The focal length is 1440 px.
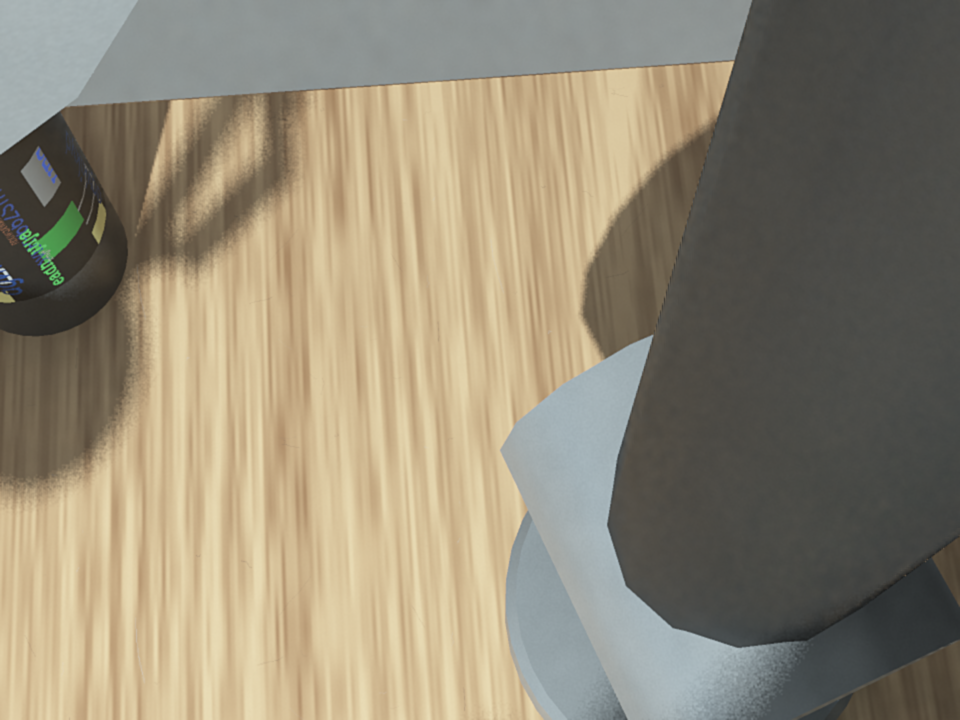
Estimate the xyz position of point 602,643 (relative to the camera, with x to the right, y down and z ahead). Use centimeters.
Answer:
(3.8, 8.9, 45.1)

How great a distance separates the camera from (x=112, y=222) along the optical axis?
24.50 inches

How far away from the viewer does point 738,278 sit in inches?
8.85

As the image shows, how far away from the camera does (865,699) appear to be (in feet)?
1.901

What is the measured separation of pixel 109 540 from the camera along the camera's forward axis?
0.603 meters

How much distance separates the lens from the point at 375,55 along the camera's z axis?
1.417m

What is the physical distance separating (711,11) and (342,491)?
958mm

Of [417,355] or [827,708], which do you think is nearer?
[827,708]

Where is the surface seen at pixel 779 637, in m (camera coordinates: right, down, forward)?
(0.082, 0.076, 0.397)

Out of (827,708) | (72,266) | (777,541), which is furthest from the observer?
(72,266)

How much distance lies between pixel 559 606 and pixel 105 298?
0.244 m

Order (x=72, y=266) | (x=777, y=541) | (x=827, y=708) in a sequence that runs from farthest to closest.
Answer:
(x=72, y=266) > (x=827, y=708) > (x=777, y=541)

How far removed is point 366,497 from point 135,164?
7.56 inches

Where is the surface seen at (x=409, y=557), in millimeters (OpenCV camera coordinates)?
(-29, 82, 600)

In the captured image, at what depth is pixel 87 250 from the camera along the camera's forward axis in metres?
0.597

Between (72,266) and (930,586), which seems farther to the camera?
(72,266)

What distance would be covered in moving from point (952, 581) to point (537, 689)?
0.182 metres

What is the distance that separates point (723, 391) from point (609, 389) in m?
0.182

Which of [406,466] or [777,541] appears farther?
[406,466]

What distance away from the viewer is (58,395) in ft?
2.051

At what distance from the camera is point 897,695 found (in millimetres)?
580

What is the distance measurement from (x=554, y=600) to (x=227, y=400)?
0.170 meters

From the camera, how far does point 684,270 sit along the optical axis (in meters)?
0.265
